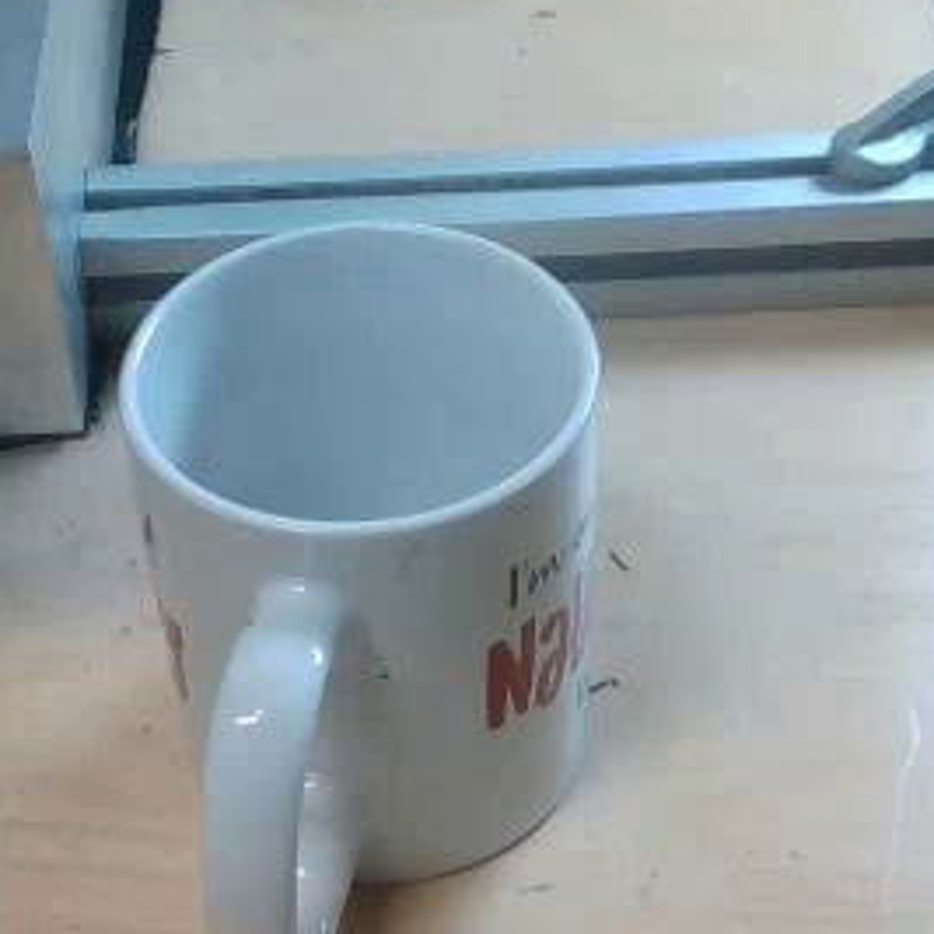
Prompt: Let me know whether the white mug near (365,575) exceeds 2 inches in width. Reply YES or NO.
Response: YES

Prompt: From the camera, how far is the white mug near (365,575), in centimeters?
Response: Depth: 33.9 centimeters.

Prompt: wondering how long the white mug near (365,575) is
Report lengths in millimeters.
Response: That's around 120 millimeters.

